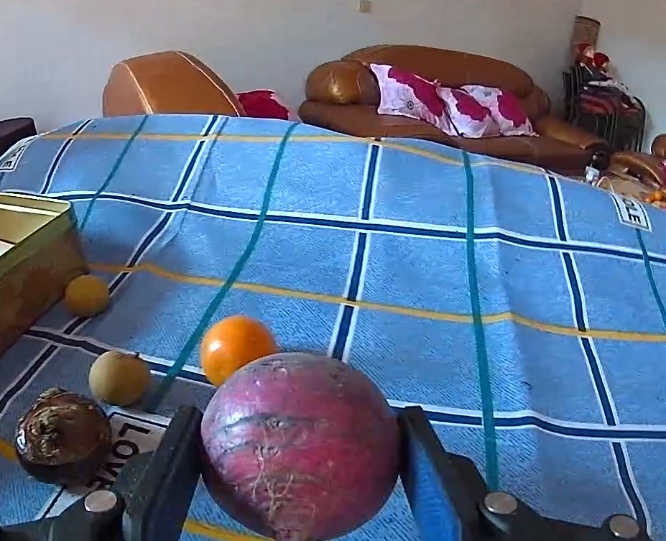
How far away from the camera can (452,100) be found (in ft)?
7.79

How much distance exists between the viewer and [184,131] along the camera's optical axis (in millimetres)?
386

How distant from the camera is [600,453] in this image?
0.18 m

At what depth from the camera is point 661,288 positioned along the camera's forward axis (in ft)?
0.90

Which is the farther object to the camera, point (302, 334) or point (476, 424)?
point (302, 334)

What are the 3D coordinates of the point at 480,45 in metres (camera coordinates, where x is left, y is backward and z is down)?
(-1.177, -3.015, -1.770)

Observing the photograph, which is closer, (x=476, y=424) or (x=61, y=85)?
(x=476, y=424)

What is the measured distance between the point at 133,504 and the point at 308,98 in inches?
107.73

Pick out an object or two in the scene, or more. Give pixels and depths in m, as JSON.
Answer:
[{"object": "cloth-covered table", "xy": [544, 274], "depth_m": 0.288}, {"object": "tray", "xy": [5, 289], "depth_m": 0.200}]

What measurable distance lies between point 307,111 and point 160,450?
2563 millimetres

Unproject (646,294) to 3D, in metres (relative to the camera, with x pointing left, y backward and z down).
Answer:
(-0.236, -0.269, 0.013)

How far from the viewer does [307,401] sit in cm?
9.5

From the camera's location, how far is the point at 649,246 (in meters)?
0.30

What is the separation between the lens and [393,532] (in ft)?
0.47

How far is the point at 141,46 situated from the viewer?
6.686 ft

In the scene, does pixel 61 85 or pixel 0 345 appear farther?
pixel 61 85

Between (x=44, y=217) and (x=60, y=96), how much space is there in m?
2.28

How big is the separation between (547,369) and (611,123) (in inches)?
146.82
